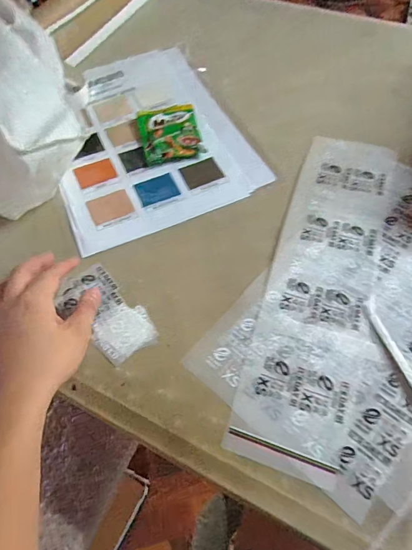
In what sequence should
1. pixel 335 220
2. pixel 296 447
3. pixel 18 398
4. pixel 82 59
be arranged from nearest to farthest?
1. pixel 18 398
2. pixel 296 447
3. pixel 335 220
4. pixel 82 59

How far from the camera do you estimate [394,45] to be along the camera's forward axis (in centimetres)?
56.7

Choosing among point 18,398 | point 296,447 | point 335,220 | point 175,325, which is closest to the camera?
point 18,398

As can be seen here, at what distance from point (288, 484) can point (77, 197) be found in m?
0.390

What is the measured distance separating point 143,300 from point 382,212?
0.955 feet

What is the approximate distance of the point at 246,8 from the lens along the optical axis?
638 millimetres

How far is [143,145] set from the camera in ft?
1.632

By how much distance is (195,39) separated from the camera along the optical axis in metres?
0.617

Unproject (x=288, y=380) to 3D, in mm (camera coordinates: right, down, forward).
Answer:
(76, 98, 336)

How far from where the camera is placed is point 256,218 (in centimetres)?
43.1

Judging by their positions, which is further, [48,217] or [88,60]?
[88,60]

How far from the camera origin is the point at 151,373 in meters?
0.345

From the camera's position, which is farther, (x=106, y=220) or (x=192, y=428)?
(x=106, y=220)

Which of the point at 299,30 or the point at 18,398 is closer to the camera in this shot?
the point at 18,398

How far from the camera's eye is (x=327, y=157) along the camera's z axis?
0.474 meters

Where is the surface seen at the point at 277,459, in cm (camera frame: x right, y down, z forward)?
(6.0, 15.5, 30.6)

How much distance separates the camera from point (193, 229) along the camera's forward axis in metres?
0.431

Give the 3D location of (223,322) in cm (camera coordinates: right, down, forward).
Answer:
(1.8, 4.8, 36.9)

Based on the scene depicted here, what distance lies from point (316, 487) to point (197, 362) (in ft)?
0.466

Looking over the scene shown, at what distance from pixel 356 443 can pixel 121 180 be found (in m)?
0.394

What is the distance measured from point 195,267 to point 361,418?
0.707ft

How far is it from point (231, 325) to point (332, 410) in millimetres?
119

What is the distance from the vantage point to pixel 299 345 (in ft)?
1.155
